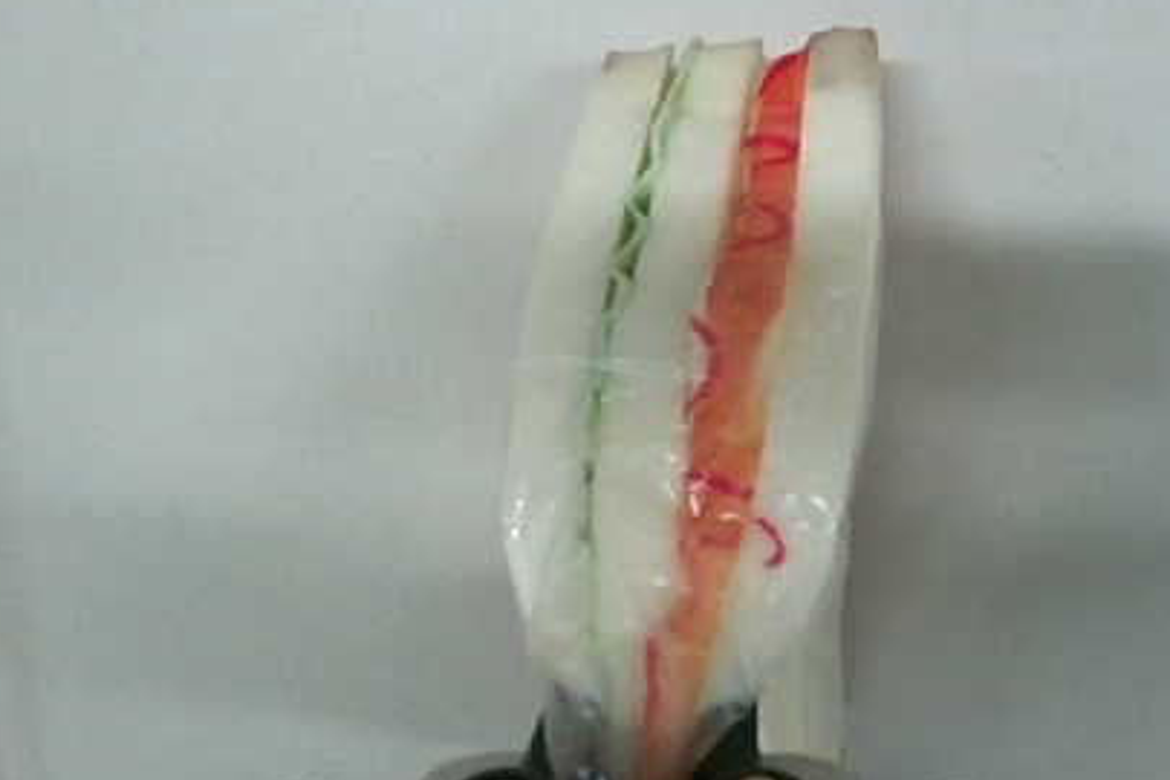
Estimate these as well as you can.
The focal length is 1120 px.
- I'm wondering whether the triangular white-bread sandwich seen at (697, 333) is less wide than 20 millimetres.
- nope
- What's the depth to the triangular white-bread sandwich seen at (697, 333)?
- The triangular white-bread sandwich seen at (697, 333) sits about 154 millimetres away.
